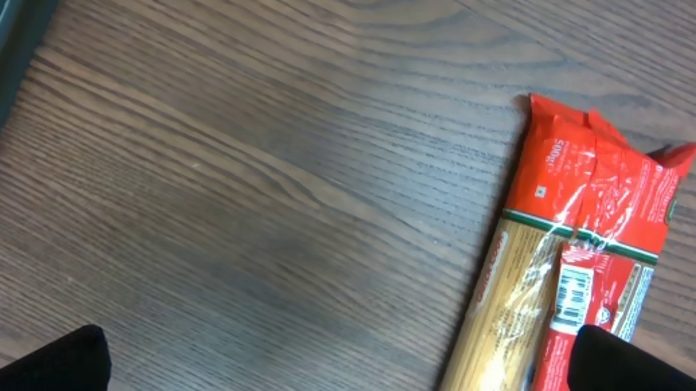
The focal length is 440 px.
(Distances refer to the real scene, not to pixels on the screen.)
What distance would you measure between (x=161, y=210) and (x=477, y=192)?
18.3cm

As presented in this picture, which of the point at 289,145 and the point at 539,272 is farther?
the point at 289,145

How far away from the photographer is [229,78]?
24.8 cm

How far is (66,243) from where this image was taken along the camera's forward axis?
24.9 cm

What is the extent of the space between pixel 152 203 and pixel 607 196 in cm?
24.4

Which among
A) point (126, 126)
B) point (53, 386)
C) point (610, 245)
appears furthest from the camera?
point (126, 126)

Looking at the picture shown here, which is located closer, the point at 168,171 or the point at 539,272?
the point at 539,272

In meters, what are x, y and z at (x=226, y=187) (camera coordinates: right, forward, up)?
(-0.070, 0.250, 0.005)

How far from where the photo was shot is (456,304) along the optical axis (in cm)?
25.7

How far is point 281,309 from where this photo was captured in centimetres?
25.4

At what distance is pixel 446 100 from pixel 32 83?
239 millimetres

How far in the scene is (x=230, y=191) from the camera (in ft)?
0.821

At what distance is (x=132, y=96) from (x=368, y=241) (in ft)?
0.525

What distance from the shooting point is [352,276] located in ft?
0.835

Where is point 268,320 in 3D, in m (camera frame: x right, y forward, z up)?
(-0.047, 0.254, -0.073)

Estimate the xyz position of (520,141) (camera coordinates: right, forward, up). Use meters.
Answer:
(0.099, 0.254, 0.031)

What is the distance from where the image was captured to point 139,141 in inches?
9.75

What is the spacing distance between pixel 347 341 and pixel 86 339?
187 mm

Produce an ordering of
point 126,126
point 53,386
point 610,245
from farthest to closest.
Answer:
point 126,126 > point 610,245 > point 53,386

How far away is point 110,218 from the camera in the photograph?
249 millimetres

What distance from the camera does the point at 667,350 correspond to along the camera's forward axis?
0.262 m

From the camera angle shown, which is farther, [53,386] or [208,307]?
[208,307]

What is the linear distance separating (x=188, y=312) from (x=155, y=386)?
0.050 meters
